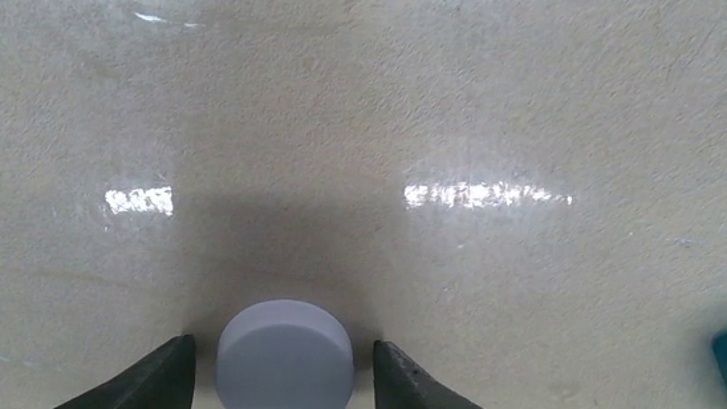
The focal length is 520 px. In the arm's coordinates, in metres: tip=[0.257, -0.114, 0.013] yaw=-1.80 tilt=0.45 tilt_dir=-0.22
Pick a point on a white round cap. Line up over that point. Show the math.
White round cap: pixel (285, 373)
Where the gripper would land: (282, 349)
Offset right in the picture ~ 0.002 m
Offset up in the picture ~ 0.000 m
Picture right, in the arm's axes = (cos(yaw), sin(yaw)) = (cos(-1.80), sin(-1.80)) = (-0.227, -0.974)
Picture up, in the arm's axes = (-sin(yaw), cos(yaw)) = (0.974, -0.227)
Move = offset right * picture right + offset up * picture up = 0.002 * (-0.227, -0.974) + 0.000 * (0.974, -0.227) = (0.000, -0.002) m
Goal = tip + move = (0.257, -0.114) + (0.000, -0.002) = (0.257, -0.116) m
Length of the move = sqrt(0.000**2 + (-0.002)**2) = 0.002 m
Already lined up (within 0.02 m)? 0.002 < 0.02, so yes
